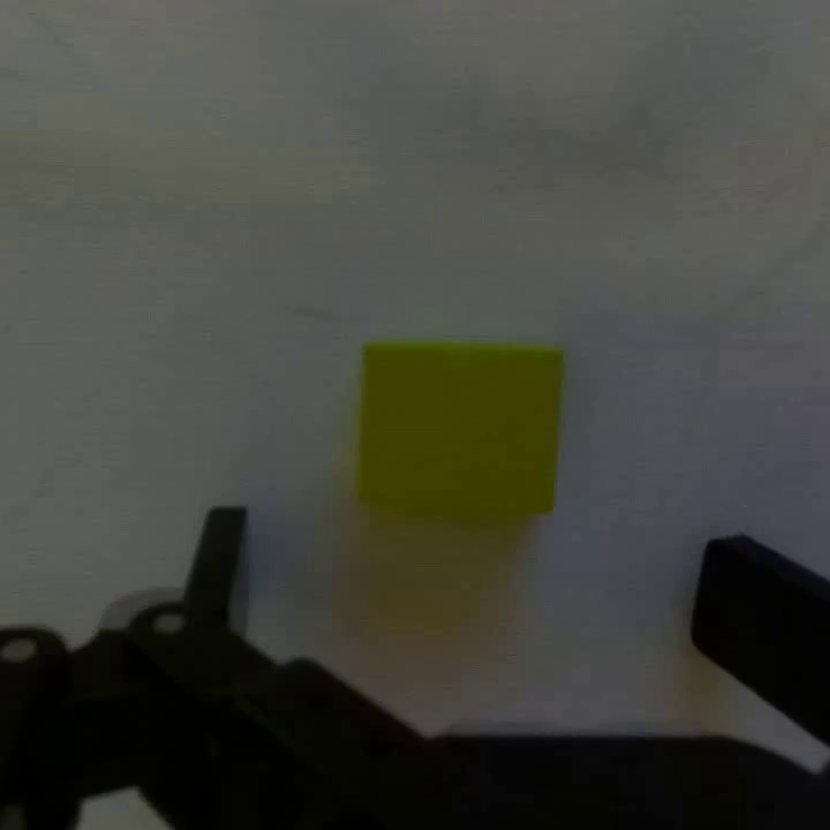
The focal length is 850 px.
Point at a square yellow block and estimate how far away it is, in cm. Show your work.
Location: (459, 407)
Opposite edges: (360, 426), (559, 434)
Size in pixels = sqrt((559 - 360)^2 + (434 - 426)^2) = 199 px
True size: about 3.2 cm
Depth = focal length * true size / size in pixels = 850 * 3.2 / 199 = 13.7 cm
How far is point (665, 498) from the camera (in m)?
0.150
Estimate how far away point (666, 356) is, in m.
0.147
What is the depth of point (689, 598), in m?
0.152
